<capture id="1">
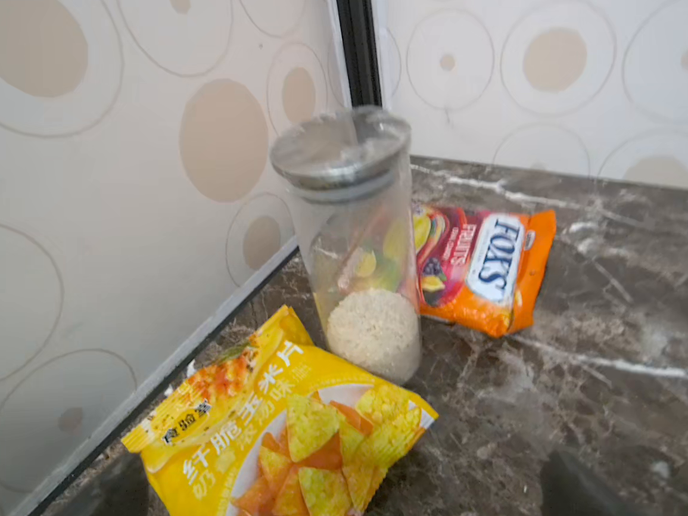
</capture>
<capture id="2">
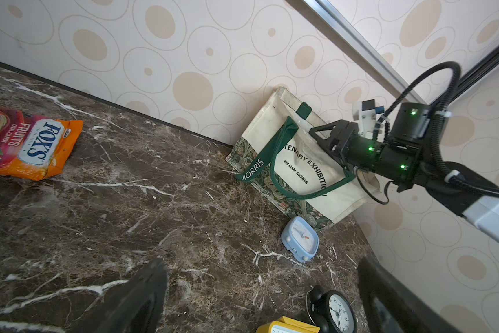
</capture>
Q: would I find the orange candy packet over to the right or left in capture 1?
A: Right.
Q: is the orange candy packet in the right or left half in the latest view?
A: Left.
